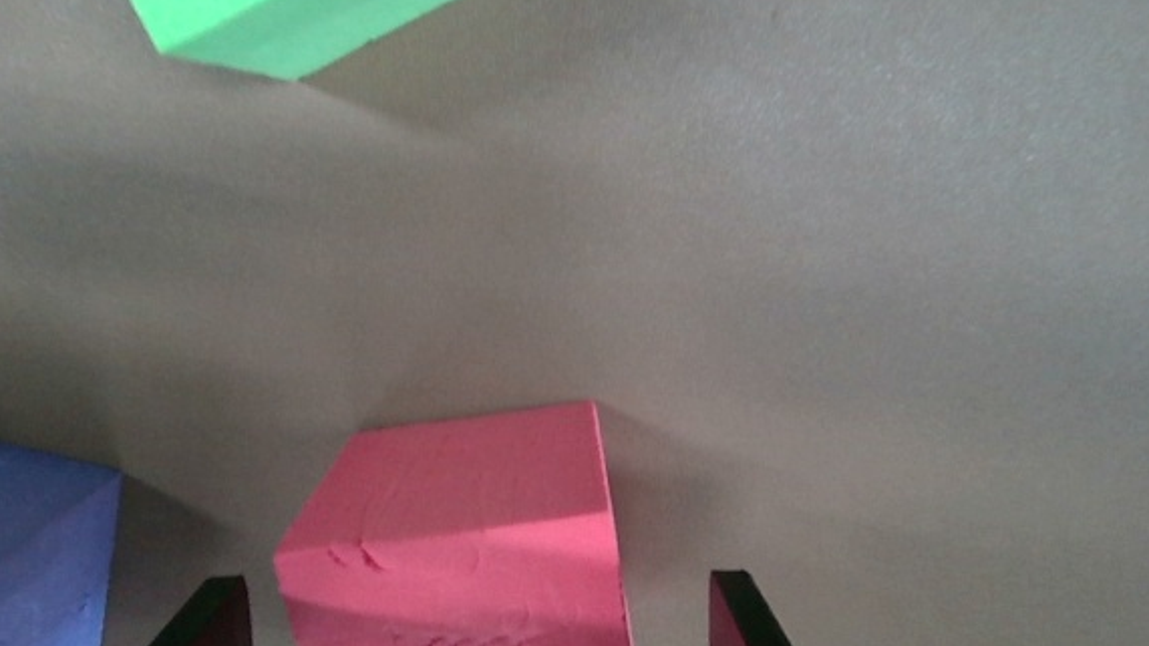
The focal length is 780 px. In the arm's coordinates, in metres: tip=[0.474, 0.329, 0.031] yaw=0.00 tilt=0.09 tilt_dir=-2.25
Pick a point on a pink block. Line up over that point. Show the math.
Pink block: at (449, 570)
Going straight down, the gripper lands at: (480, 586)
Offset right in the picture ≈ -0.003 m
Offset up in the picture ≈ 0.017 m
Picture right, in the arm's axes = (cos(yaw), sin(yaw)) = (cos(0.00), sin(0.00)) = (1.000, 0.000)
Picture up, in the arm's axes = (-sin(yaw), cos(yaw)) = (0.000, 1.000)
Move = offset right × picture right + offset up × picture up = -0.003 × (1.000, 0.000) + 0.017 × (0.000, 1.000) = (-0.003, 0.017) m
New position = tip + move = (0.474, 0.329) + (-0.003, 0.017) = (0.471, 0.346) m
Length of the move = √((-0.003)² + 0.017²) = 0.017 m
Lined up before moving (within 0.02 m)? 0.017 < 0.02, so yes
